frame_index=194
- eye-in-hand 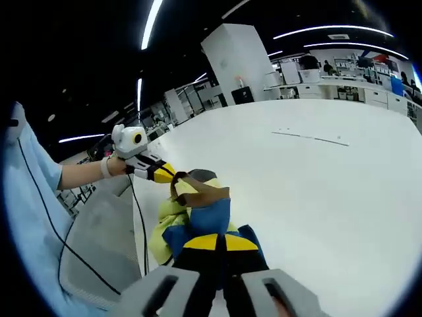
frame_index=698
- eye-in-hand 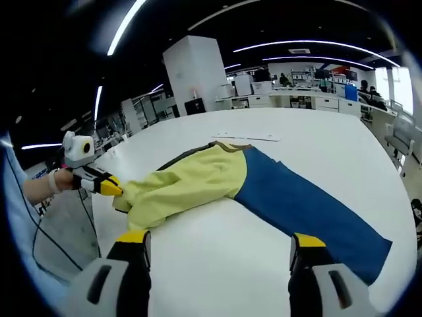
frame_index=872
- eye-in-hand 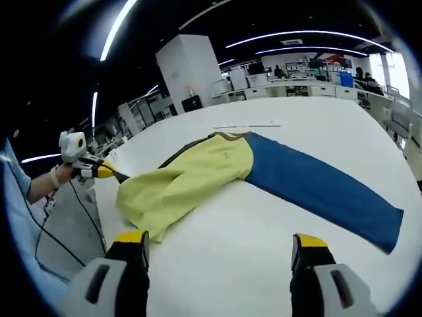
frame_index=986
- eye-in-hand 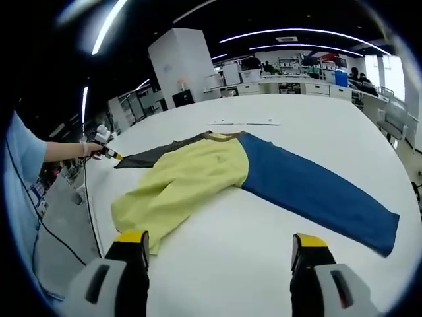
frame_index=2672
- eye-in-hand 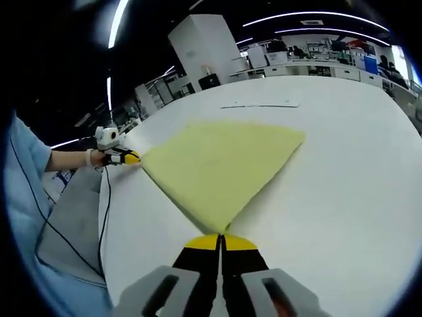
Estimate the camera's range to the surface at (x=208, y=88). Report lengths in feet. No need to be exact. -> I'd estimate 8 feet.
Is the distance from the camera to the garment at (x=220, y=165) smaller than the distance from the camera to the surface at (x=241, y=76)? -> Yep.
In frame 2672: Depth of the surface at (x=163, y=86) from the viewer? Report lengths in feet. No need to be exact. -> It's roughly 15 feet from the lens.
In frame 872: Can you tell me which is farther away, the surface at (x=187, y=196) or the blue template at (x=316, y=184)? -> It would be the surface at (x=187, y=196).
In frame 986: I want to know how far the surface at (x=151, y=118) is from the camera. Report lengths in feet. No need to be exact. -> The camera is 4 feet from the surface at (x=151, y=118).
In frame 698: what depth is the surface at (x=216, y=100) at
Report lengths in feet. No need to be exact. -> 8 feet.
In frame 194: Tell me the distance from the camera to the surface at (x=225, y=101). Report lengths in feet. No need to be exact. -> Around 10 feet.
